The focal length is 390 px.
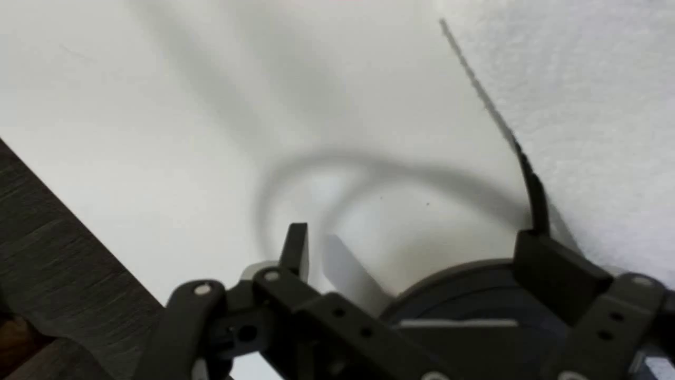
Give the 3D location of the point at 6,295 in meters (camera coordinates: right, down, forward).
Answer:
(-0.553, 0.172, 0.642)

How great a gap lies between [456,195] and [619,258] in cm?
7.2

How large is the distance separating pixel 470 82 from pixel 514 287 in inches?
3.66

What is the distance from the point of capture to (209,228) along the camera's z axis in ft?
0.614

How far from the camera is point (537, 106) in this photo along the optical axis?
0.475 feet

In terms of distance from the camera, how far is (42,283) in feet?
2.029

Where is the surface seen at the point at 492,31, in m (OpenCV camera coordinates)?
(0.054, -0.057, 0.137)

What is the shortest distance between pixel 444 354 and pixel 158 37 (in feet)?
0.489

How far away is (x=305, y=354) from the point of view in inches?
3.82

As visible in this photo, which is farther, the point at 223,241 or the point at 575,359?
the point at 223,241

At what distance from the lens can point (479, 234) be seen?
17.5 cm

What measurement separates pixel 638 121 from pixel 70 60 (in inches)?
8.69

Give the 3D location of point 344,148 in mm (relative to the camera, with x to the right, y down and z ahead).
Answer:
(2, -18, 164)

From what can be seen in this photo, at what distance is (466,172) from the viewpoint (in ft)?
0.536

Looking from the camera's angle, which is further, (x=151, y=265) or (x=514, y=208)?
(x=151, y=265)

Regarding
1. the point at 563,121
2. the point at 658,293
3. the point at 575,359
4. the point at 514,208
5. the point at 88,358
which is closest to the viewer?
the point at 575,359

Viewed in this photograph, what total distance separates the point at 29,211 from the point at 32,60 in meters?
0.539

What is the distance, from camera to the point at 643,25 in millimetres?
131

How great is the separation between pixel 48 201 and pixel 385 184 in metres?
0.611

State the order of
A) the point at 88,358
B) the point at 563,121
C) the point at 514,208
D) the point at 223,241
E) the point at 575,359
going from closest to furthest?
1. the point at 575,359
2. the point at 563,121
3. the point at 514,208
4. the point at 223,241
5. the point at 88,358

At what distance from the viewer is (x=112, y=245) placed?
196mm

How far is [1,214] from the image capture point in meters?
0.567

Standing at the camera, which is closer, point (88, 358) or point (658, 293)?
point (658, 293)
